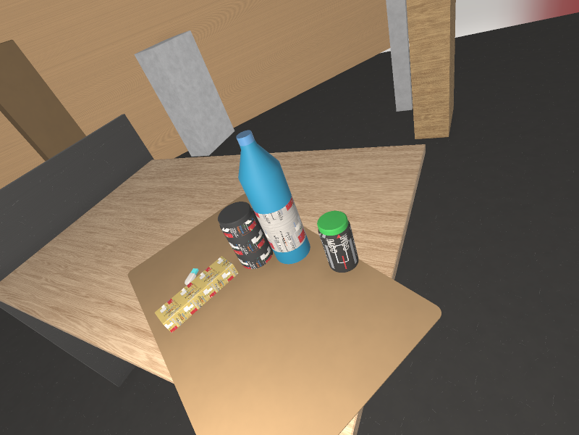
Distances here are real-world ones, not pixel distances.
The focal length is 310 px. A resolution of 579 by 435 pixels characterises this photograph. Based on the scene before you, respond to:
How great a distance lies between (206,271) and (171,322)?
13.2cm

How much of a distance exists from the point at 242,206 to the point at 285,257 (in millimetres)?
152

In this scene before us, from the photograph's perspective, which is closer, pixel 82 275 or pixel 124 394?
pixel 82 275

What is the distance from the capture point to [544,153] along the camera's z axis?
5.984 feet

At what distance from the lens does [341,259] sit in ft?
2.047

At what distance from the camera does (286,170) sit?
1066mm

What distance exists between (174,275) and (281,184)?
416mm

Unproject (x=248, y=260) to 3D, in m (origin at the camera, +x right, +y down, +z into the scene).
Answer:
(-0.095, 0.100, 0.720)

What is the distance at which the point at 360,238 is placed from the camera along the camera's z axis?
0.719 m

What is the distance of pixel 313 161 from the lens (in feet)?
3.480

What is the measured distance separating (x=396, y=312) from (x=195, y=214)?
2.333 ft

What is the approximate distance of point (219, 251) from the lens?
2.749 feet

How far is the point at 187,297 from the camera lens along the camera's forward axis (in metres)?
0.688

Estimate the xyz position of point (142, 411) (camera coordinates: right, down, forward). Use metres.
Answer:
(-0.645, 0.848, 1.359)

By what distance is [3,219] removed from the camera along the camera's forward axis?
3.552 feet

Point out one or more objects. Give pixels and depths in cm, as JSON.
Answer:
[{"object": "jar", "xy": [245, 235], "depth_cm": 67.5}, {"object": "box", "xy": [196, 293], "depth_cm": 68.8}, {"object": "bottle", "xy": [271, 201], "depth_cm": 61.1}]

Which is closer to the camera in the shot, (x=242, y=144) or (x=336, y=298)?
(x=242, y=144)

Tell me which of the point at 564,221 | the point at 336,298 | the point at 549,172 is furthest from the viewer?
the point at 549,172
